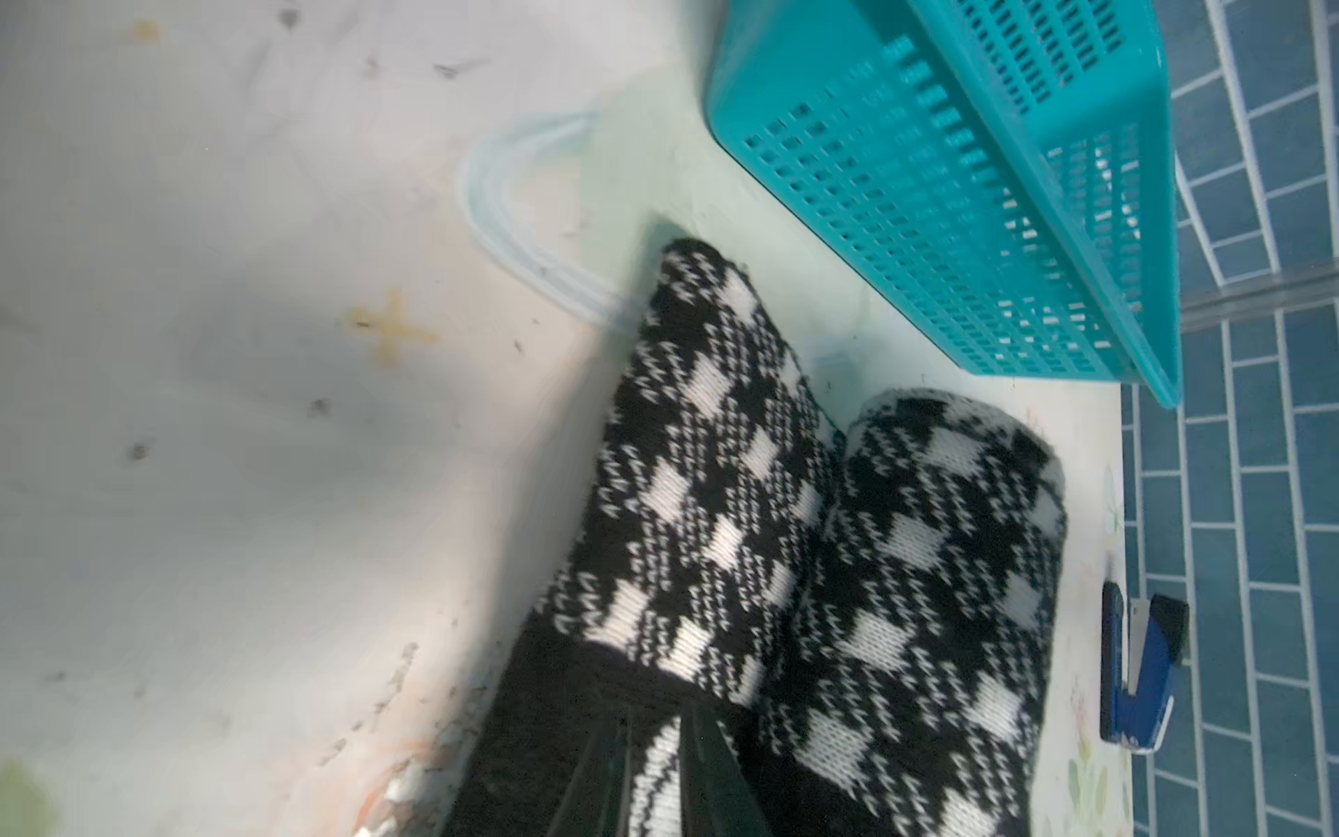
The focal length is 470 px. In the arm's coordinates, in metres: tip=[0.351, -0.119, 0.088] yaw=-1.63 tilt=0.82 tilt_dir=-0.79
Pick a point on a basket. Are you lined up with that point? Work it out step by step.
Basket: at (942, 180)
Spot straight below the gripper: (558, 650)
Offset right in the picture ≈ 0.139 m
Offset up in the picture ≈ 0.159 m
Picture right, in the arm's axes = (cos(yaw), sin(yaw)) = (cos(-1.63), sin(-1.63)) = (-0.059, -0.998)
Picture up, in the arm's axes = (-sin(yaw), cos(yaw)) = (0.998, -0.059)
Move = offset right · picture right + offset up · picture up = 0.139 · (-0.059, -0.998) + 0.159 · (0.998, -0.059) = (0.150, -0.148) m
Target = tip + move = (0.351, -0.119) + (0.150, -0.148) = (0.501, -0.267) m
Length of the move = √(0.150² + (-0.148)²) = 0.211 m
Lined up (within 0.02 m)? 0.211 ≥ 0.02, so no
